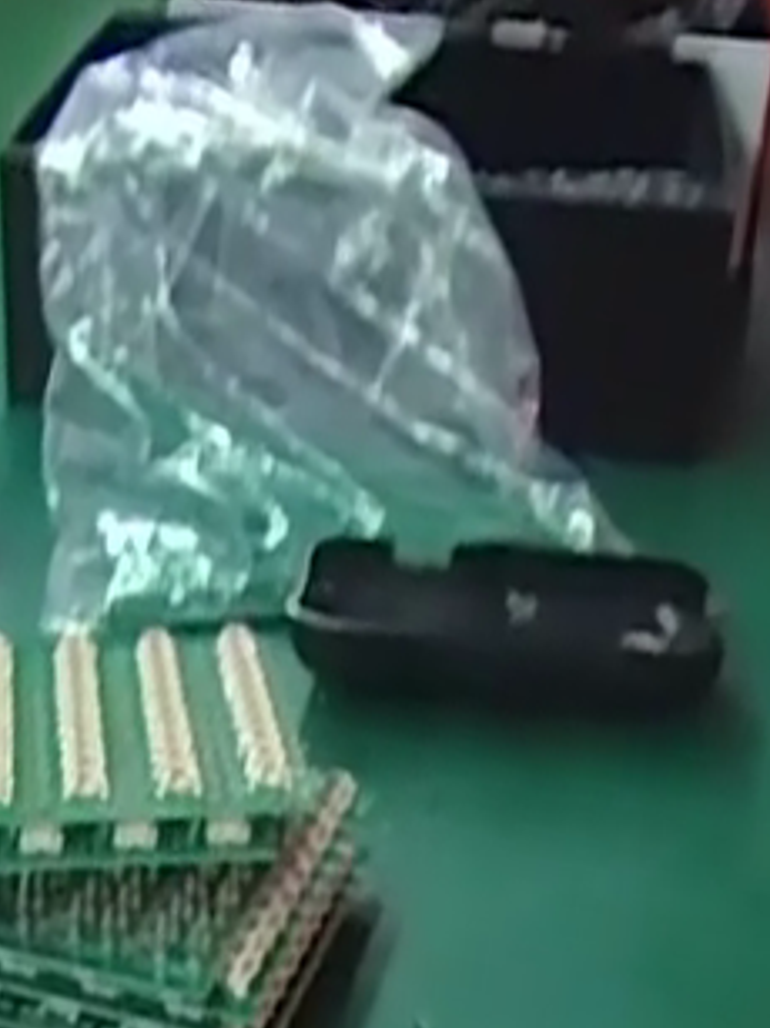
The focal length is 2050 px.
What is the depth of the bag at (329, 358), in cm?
62.7
